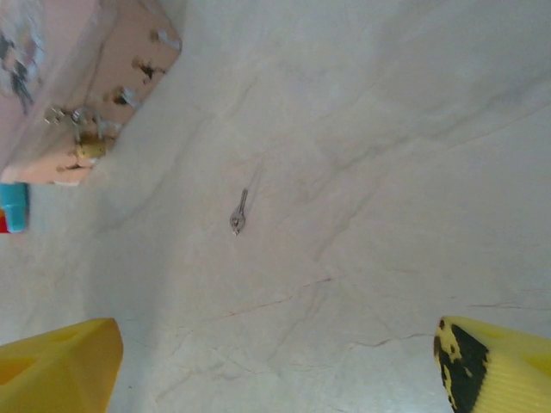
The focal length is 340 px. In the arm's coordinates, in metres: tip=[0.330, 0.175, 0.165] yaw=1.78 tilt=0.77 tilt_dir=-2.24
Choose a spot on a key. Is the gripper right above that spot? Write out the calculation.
Key: at (238, 217)
Where the gripper would land: (398, 280)
Error right in the image: about -0.129 m
Error up in the image: about 0.049 m
Image right, in the arm's axes = (cos(yaw), sin(yaw)) = (cos(1.78), sin(1.78)) = (-0.208, 0.978)
Image up, in the arm's axes = (-sin(yaw), cos(yaw)) = (-0.978, -0.208)
Move = error right * image right + error up * image up = -0.129 * (-0.208, 0.978) + 0.049 * (-0.978, -0.208) = (-0.021, -0.136) m
Goal = tip + move = (0.330, 0.175) + (-0.021, -0.136) = (0.309, 0.039) m
Length of the move = sqrt((-0.021)^2 + (-0.136)^2) = 0.138 m
Lined up (within 0.02 m)? 0.138 >= 0.02, so no
